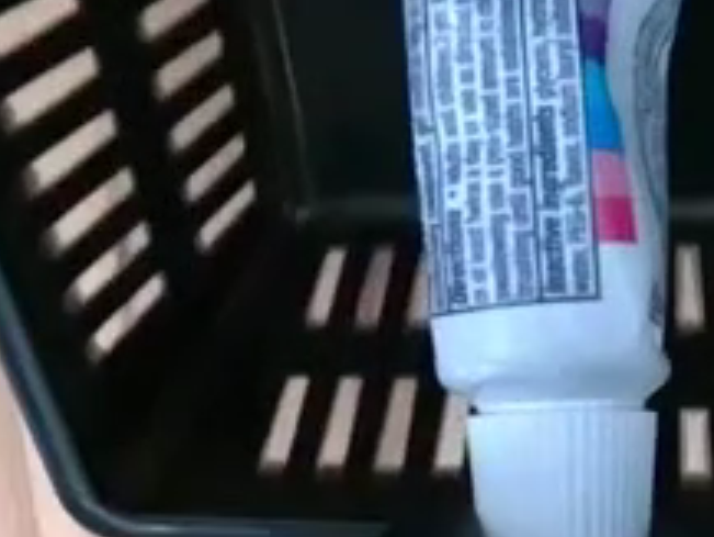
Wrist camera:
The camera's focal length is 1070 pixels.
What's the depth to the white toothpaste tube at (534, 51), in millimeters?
84 mm
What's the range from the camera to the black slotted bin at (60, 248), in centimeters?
11.5 cm
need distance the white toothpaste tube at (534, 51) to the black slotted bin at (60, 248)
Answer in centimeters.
5.6 cm
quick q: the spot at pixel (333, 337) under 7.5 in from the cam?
yes
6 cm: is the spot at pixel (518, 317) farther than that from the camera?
yes
